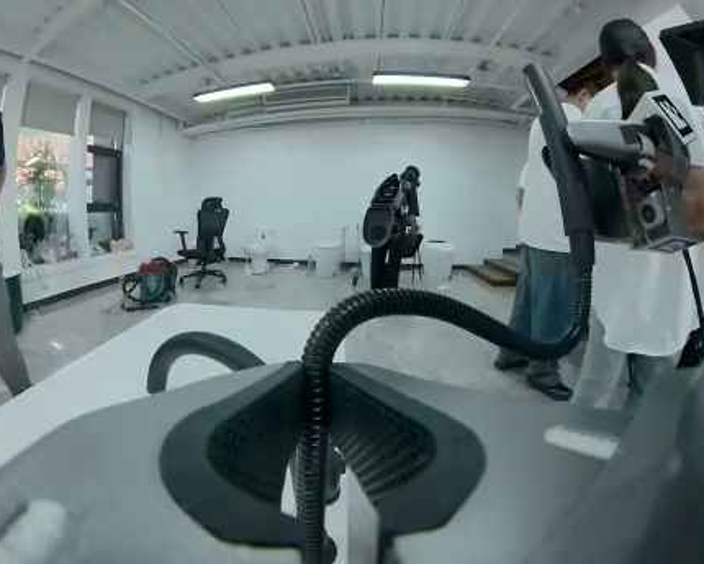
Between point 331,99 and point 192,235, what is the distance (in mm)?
3392

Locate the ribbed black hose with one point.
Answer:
(439, 309)

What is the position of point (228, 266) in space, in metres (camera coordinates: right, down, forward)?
(-2.132, -0.229, 3.930)

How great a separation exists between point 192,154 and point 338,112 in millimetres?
2809

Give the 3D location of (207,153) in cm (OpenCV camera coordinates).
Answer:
(-256.4, -227.5, 353.4)

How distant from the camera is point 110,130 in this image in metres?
2.014

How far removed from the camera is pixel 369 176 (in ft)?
12.154

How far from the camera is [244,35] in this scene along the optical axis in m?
1.607

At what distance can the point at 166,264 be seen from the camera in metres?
2.201

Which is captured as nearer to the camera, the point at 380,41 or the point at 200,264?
the point at 380,41

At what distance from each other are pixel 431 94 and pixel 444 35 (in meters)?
1.449

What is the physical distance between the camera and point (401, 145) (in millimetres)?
3557

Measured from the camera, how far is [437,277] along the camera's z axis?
3.602 meters

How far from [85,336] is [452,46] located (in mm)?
4458

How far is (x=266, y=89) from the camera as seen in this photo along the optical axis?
2348 mm

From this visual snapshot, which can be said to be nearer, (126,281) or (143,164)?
(126,281)

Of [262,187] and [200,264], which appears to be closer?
[200,264]

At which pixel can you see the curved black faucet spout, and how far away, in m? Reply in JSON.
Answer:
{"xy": [189, 341], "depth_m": 0.207}

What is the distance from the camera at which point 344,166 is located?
3.654 metres
